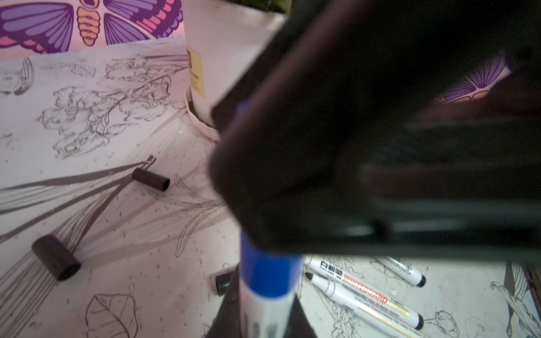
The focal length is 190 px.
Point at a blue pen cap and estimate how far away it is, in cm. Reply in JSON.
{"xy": [273, 270], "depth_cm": 4.7}
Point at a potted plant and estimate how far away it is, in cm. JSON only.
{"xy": [230, 28], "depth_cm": 17.3}
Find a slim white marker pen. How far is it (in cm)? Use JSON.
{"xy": [376, 317], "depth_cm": 15.7}
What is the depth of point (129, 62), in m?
0.339
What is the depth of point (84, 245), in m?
0.154
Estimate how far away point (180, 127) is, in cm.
26.3
